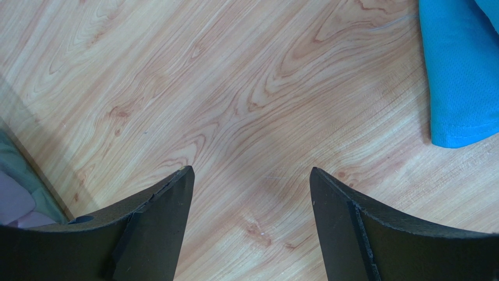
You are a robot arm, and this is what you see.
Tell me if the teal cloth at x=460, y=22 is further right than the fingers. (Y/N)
Y.
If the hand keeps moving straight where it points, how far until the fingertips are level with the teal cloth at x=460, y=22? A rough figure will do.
Something like 0.09m.
